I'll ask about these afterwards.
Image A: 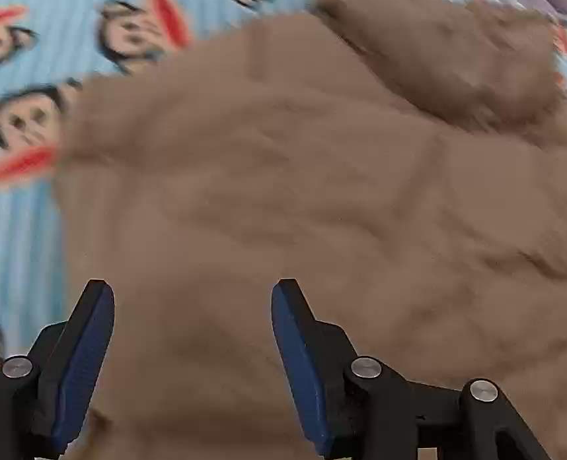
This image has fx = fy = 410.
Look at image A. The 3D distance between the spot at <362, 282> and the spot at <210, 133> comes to 4.1 inches.
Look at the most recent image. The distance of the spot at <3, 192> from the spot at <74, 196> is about 2.6 inches.
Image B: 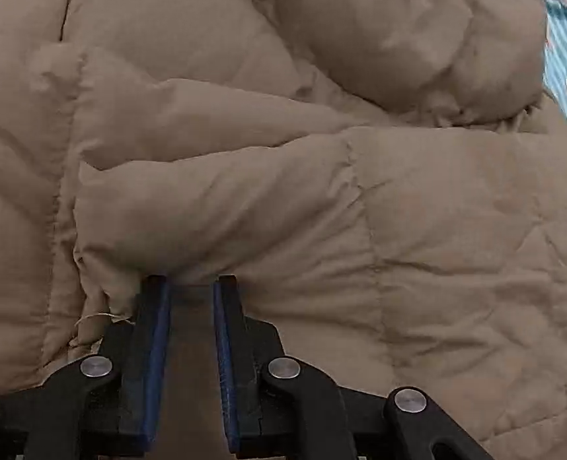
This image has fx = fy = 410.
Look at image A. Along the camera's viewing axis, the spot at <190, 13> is 10.5 inches out.
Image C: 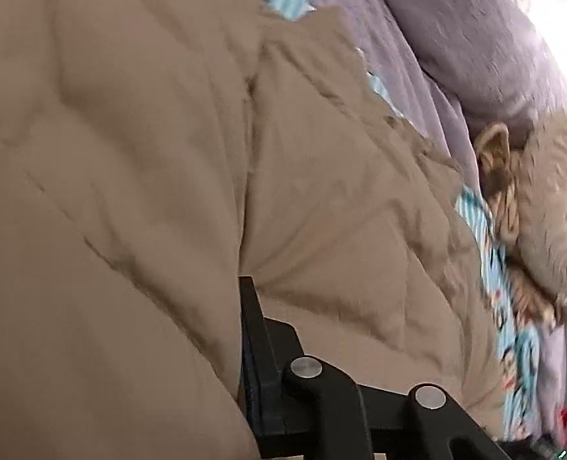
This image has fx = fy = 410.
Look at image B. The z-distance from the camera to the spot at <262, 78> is 5.4 inches.
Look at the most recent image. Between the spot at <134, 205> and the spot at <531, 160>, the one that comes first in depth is the spot at <134, 205>.
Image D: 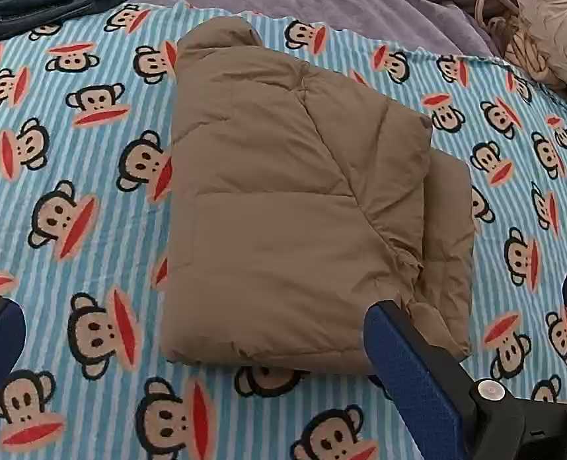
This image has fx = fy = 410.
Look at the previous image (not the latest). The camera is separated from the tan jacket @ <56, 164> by 2.8 inches.
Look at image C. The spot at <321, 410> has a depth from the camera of 2.7 inches.
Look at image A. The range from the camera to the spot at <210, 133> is 7.8 inches.
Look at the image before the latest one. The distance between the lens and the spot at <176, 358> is 2.8 inches.
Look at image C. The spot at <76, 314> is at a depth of 2.3 inches.
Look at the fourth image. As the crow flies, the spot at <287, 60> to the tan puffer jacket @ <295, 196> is 6.4 inches.
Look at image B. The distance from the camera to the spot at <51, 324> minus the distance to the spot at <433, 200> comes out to -1.4 inches.
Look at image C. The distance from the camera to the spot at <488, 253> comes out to 24.8 inches.
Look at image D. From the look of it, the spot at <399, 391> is 4.0 inches from the camera.
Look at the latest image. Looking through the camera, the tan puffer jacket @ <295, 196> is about 12.6 inches away.
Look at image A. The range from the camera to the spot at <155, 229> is 7.0 inches.
